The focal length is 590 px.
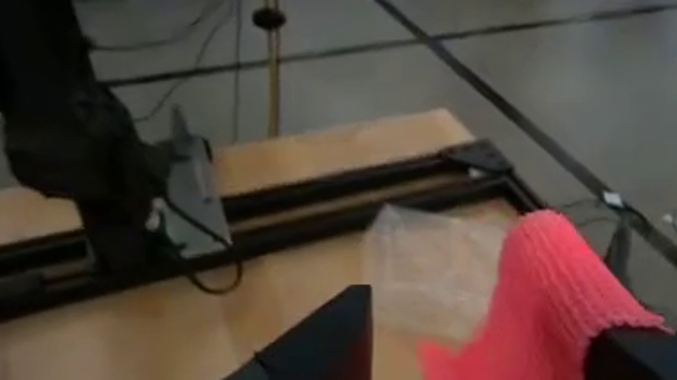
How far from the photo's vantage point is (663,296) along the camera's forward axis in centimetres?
151.8

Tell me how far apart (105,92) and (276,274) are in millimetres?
200

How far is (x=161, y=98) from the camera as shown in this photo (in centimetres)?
241.3

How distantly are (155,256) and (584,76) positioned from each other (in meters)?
2.483

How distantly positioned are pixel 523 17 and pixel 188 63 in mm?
1760

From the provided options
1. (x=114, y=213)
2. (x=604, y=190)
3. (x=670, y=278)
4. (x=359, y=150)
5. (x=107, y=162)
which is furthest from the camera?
(x=604, y=190)

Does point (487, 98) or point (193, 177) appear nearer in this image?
point (193, 177)

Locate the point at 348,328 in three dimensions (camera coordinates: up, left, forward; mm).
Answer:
(-20, -2, 85)

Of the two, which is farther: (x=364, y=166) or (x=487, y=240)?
(x=364, y=166)

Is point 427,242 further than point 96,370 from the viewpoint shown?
Yes

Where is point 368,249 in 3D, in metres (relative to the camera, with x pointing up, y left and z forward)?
(-0.052, -0.027, 0.507)

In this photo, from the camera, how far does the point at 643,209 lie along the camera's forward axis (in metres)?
1.817

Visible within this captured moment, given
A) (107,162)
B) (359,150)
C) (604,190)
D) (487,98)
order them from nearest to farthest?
(107,162) < (359,150) < (604,190) < (487,98)

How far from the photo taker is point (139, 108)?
7.717 ft

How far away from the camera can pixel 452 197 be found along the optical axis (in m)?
0.586

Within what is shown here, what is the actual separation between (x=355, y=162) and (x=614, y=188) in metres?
1.567

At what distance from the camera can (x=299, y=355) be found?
0.248 ft

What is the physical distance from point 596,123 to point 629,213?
57.1 cm

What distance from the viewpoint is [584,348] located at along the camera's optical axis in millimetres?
85

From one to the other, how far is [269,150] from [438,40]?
7.775 ft

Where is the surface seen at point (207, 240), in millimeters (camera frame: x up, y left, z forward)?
(-44, 112, 526)

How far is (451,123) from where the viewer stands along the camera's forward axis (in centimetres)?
70.9

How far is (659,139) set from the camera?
7.053 ft
